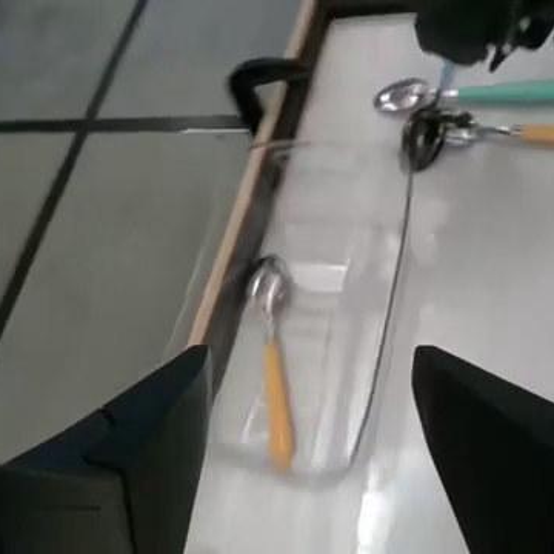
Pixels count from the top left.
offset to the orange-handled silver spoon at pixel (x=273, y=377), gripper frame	Left 1 centimeter, down 18 centimeters, forward 29 centimeters.
